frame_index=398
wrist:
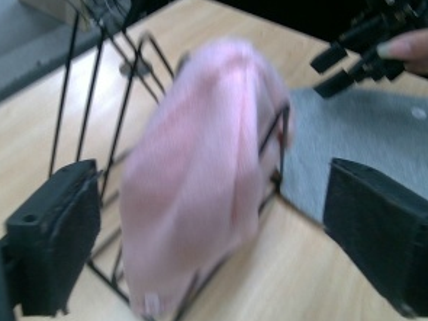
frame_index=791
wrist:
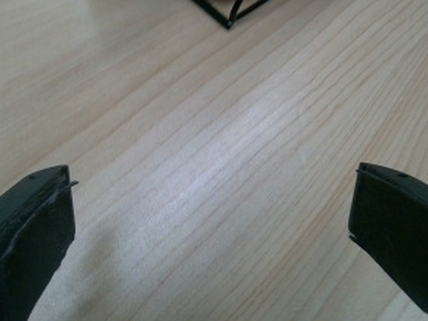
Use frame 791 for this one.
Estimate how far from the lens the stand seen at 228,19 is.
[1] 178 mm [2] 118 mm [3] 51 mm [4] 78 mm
[1] 178 mm
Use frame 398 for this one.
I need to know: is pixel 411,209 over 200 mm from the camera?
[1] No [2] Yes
[1] No
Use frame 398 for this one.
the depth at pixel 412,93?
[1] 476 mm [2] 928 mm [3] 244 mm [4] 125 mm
[1] 476 mm
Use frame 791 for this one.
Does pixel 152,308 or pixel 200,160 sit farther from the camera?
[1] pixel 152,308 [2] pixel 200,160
[2] pixel 200,160
